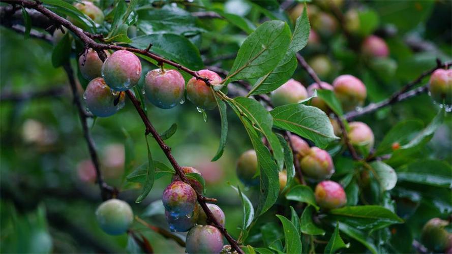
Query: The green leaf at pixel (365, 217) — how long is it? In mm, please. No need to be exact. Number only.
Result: 77
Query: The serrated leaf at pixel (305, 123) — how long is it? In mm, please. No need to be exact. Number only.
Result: 64
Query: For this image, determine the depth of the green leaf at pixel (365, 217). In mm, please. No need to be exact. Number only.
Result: 815
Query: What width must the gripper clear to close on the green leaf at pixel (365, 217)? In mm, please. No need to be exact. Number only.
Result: 25
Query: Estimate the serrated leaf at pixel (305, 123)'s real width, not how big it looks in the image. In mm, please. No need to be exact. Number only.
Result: 28
